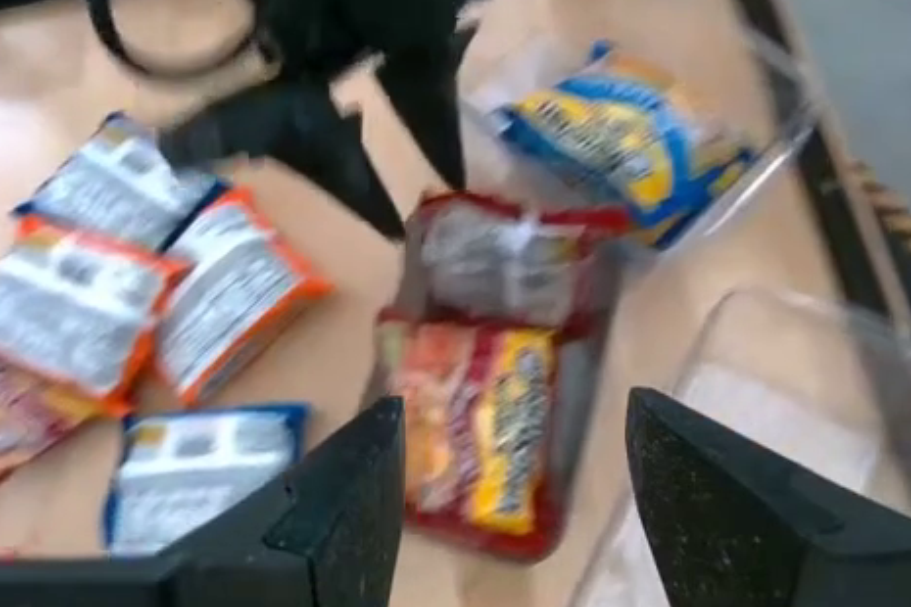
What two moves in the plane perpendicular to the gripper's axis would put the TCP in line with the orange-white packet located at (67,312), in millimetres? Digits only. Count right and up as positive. (-273, -91)
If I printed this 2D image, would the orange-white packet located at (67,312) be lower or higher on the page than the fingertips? higher
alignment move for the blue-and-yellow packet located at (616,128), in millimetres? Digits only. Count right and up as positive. (90, 27)
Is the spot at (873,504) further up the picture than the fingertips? no
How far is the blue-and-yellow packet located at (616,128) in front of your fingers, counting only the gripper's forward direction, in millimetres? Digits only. 320
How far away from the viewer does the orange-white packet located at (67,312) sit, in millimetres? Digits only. 429
